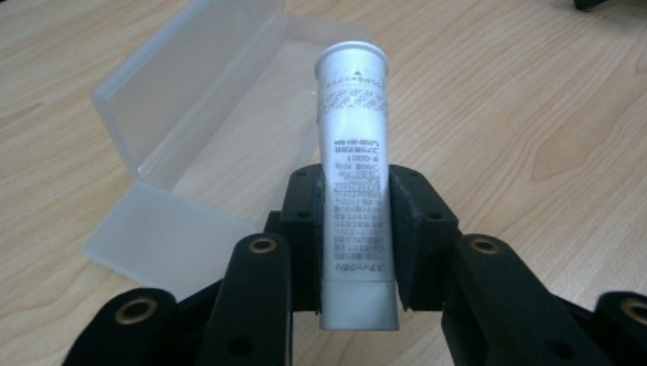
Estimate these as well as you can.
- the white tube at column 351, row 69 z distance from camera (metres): 0.119
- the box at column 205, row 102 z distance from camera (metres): 0.209
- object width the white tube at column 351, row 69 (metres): 0.018
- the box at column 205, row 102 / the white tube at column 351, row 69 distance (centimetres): 12.4
